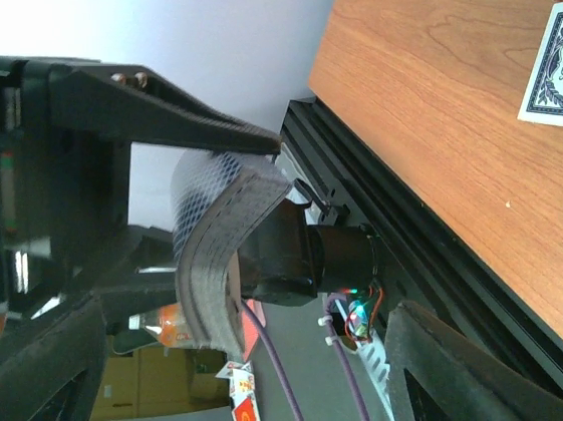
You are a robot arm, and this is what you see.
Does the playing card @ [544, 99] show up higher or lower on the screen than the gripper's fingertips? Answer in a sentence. In the image, the playing card @ [544, 99] appears higher than the gripper's fingertips.
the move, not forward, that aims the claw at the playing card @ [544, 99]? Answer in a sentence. Aligning the claw with the playing card @ [544, 99] in the end effector's frame takes 0.160m right and 0.019m up.
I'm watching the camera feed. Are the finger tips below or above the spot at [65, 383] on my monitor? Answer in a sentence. In the image, the finger tips are above the spot at [65, 383].
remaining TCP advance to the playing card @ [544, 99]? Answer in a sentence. In the pointing direction, the distance still to close between the jaws and the playing card @ [544, 99] is 0.142m.
